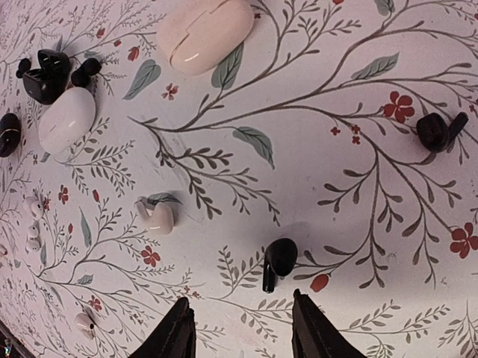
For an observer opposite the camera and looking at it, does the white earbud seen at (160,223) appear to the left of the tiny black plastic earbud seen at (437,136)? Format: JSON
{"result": "no"}
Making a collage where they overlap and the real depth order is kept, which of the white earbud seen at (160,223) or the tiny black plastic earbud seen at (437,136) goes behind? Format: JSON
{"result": "the white earbud"}
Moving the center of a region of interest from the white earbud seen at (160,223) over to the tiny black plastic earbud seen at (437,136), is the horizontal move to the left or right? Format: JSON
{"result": "right"}
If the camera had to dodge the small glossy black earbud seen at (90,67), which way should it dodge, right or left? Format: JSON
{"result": "right"}
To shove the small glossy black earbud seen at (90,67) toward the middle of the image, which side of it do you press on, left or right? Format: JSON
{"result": "left"}
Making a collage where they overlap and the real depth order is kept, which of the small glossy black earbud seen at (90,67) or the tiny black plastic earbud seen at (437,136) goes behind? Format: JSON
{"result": "the small glossy black earbud"}
